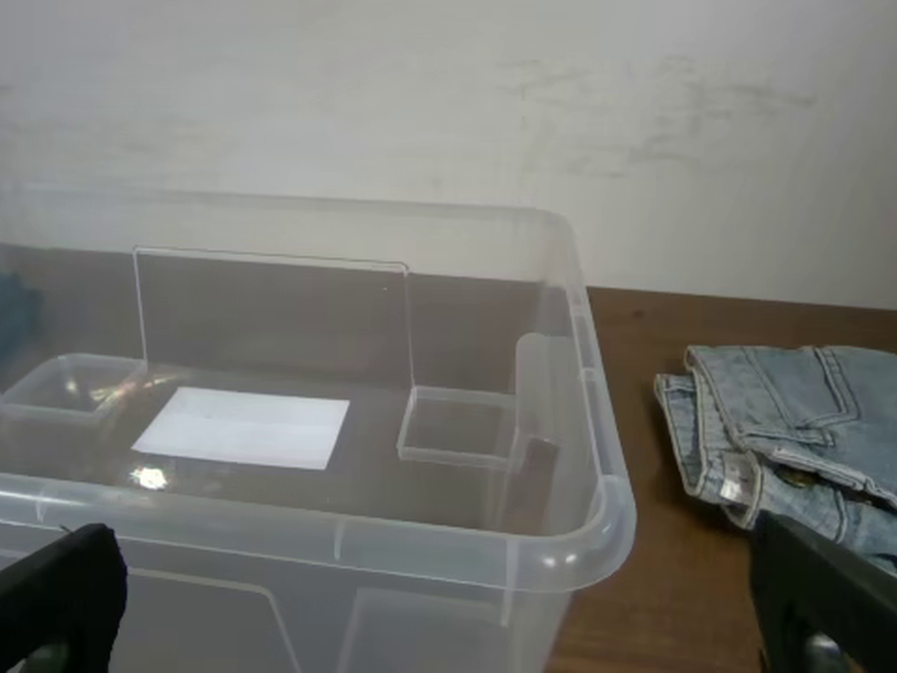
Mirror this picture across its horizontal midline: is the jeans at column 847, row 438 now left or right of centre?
right
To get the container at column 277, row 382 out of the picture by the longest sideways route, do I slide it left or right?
right
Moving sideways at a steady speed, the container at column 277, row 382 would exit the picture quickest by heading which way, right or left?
left
